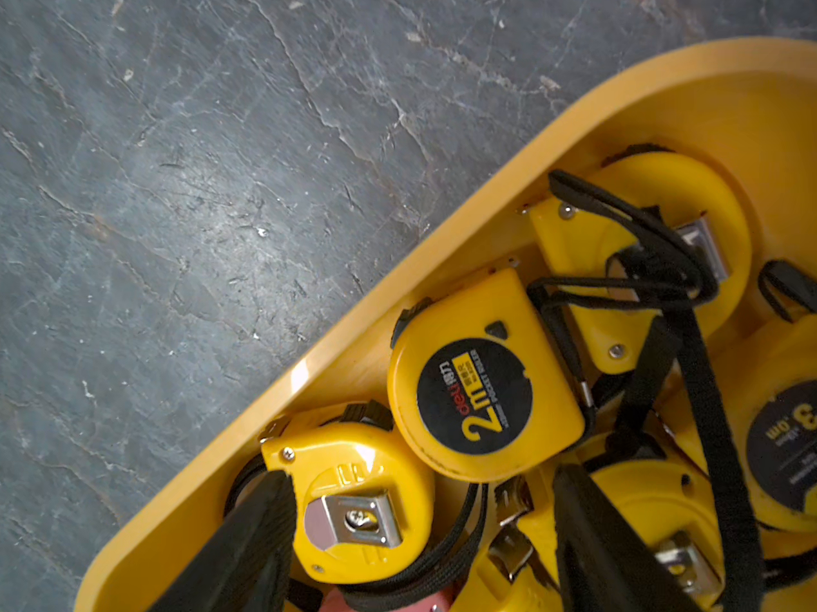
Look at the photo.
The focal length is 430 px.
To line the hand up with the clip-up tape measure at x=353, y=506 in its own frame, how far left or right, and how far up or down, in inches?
0.9 in left and 1.8 in down
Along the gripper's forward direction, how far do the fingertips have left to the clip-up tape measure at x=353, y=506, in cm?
3.3 cm
